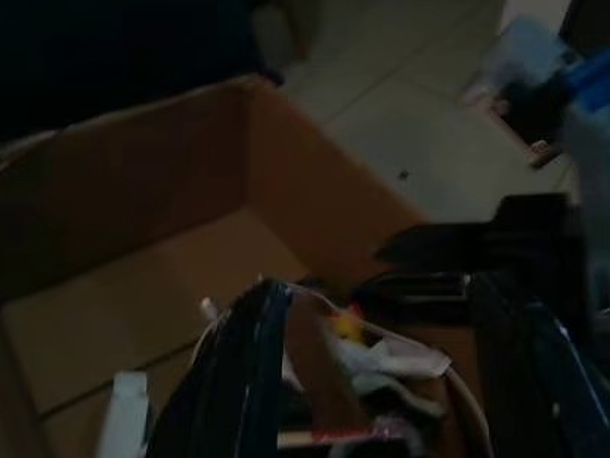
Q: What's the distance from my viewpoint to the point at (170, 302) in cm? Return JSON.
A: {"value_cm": 58.1}
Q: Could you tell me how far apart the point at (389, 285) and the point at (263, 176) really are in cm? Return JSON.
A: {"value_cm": 36.3}
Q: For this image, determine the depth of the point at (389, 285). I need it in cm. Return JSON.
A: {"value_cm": 28.3}
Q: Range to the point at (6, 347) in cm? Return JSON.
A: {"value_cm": 51.7}
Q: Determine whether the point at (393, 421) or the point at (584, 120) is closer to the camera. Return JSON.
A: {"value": "point at (584, 120)"}
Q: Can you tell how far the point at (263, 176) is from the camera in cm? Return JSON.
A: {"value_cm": 62.8}
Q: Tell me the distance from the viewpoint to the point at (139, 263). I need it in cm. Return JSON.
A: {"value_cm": 61.4}
